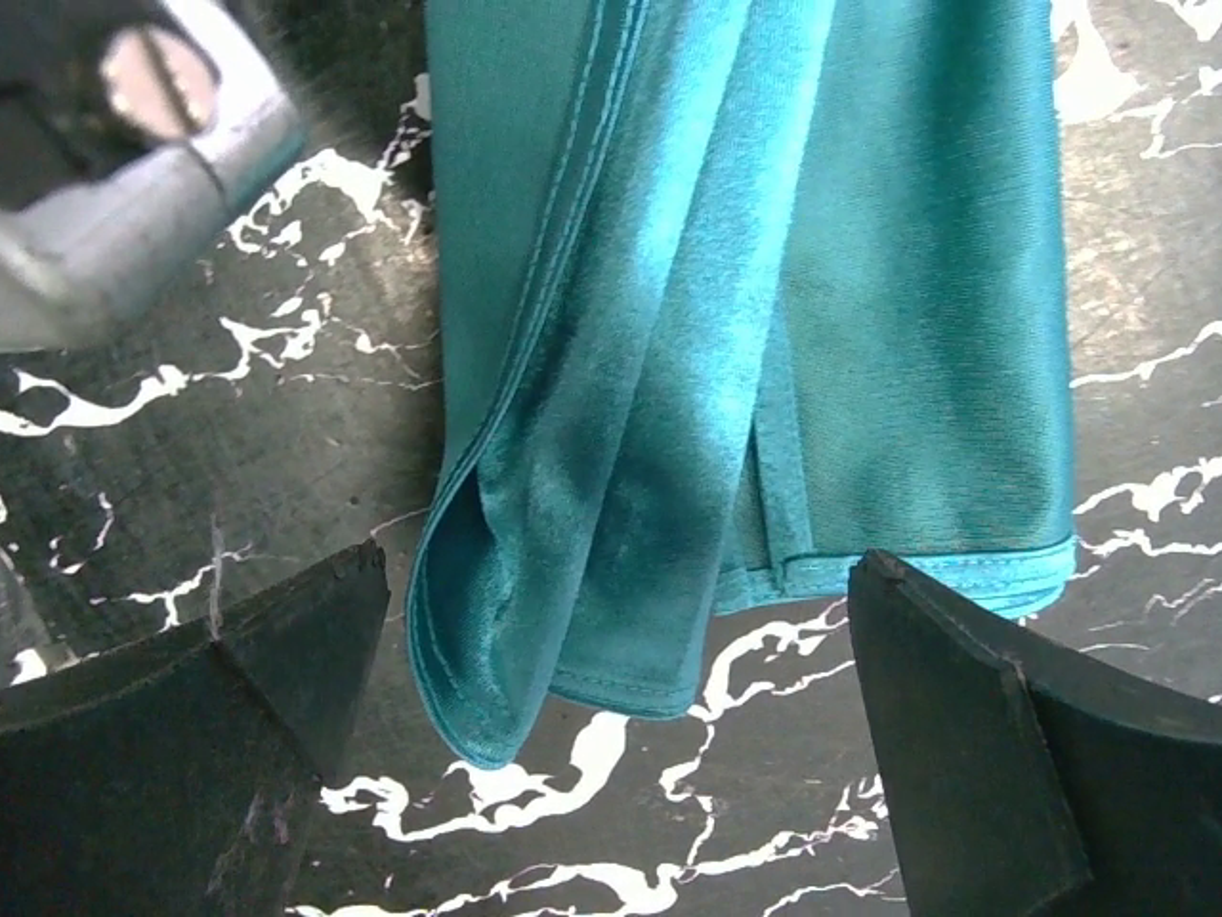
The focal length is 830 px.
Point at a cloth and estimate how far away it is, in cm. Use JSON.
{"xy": [745, 180], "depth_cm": 13.1}
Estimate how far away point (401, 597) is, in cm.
18.6
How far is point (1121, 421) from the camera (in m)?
0.174
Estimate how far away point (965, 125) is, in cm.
14.4
